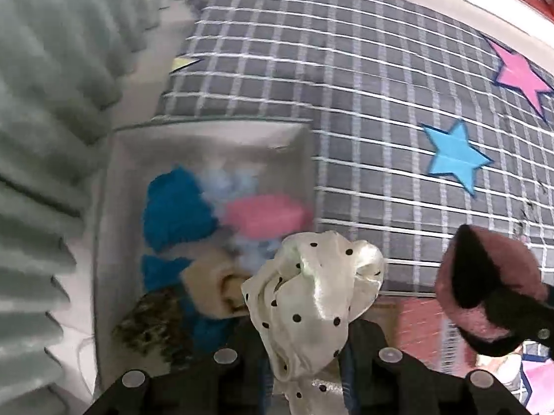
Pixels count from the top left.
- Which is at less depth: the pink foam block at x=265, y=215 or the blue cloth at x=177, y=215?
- the pink foam block
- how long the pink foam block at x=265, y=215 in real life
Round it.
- 3 inches
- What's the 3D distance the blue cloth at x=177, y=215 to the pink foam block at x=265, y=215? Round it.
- 4 inches
